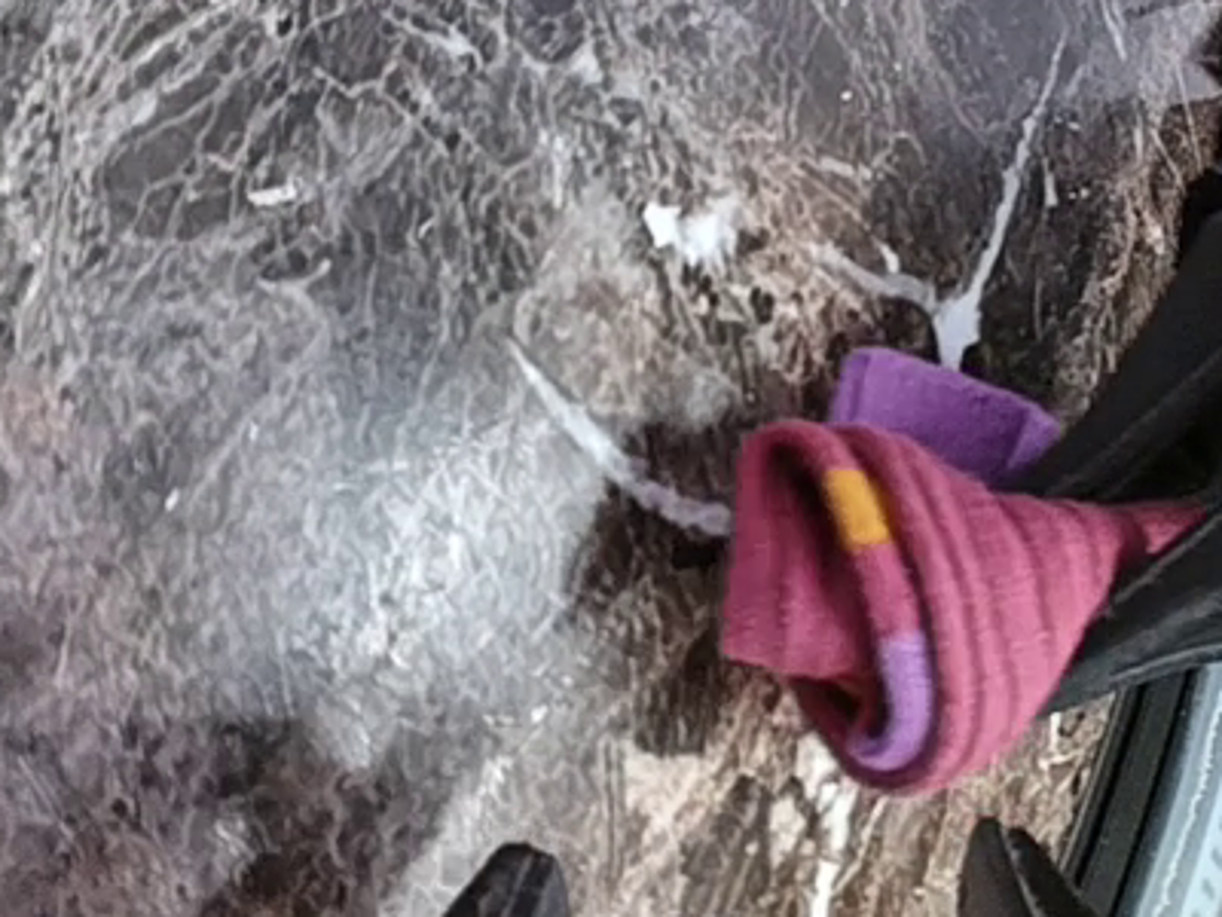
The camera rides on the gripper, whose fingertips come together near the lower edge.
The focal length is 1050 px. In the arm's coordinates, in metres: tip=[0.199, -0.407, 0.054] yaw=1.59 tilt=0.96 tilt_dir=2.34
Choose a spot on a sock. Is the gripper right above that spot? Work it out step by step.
Sock: at (924, 594)
Spot straight below the gripper: (512, 793)
Gap right in the image: about 0.034 m
Gap up in the image: about 0.025 m
Image right, in the arm's axes = (cos(yaw), sin(yaw)) = (cos(1.59), sin(1.59)) = (-0.019, 1.000)
Image up, in the arm's axes = (-sin(yaw), cos(yaw)) = (-1.000, -0.019)
Move = gap right * image right + gap up * image up = 0.034 * (-0.019, 1.000) + 0.025 * (-1.000, -0.019) = (-0.026, 0.034) m
New position = tip + move = (0.199, -0.407) + (-0.026, 0.034) = (0.173, -0.373) m
Distance to move = sqrt((-0.026)^2 + 0.034^2) = 0.043 m
Lined up (within 0.02 m)? 0.043 >= 0.02, so no
